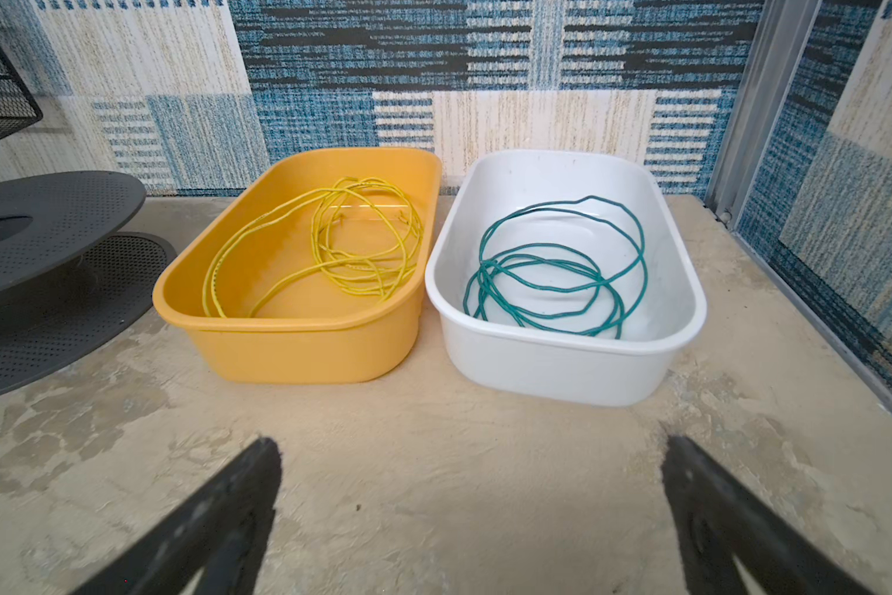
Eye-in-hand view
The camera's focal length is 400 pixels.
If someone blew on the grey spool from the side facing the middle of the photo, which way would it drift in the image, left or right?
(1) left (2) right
1
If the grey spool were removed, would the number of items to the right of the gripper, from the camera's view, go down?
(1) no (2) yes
1
